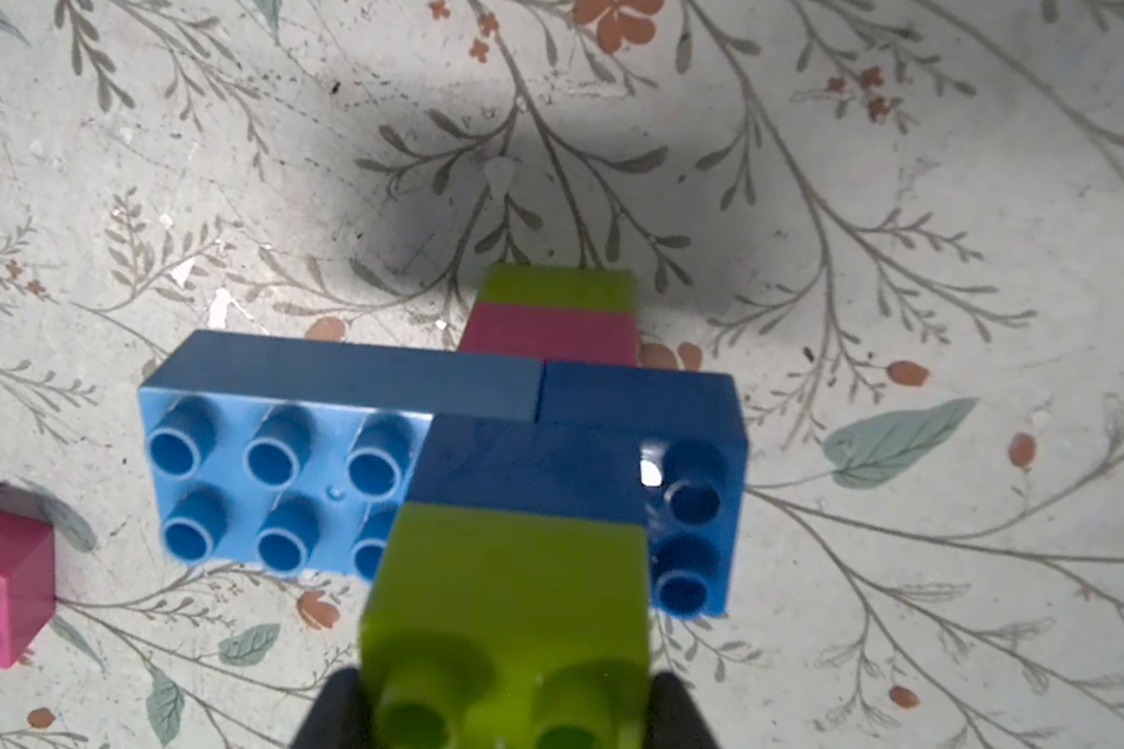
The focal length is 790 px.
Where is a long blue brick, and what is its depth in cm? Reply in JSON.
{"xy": [285, 430], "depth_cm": 12.3}
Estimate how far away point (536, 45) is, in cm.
15.6
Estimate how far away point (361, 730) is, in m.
0.09
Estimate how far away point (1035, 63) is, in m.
0.14
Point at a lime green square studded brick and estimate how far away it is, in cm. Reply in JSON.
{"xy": [506, 625], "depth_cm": 8.4}
